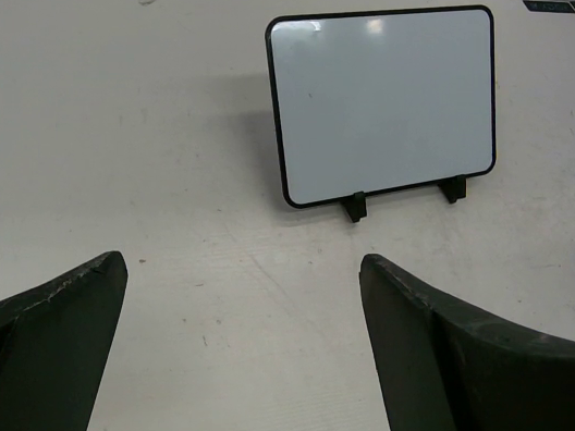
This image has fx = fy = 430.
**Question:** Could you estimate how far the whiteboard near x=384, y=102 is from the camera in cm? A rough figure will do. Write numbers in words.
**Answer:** fifty-one centimetres

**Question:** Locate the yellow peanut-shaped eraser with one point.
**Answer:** not in frame

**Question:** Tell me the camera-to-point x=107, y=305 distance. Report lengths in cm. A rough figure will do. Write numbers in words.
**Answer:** thirteen centimetres

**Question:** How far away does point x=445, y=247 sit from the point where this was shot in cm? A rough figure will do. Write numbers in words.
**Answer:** fifty-four centimetres

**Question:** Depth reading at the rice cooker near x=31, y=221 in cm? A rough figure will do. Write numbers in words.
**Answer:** not in the image

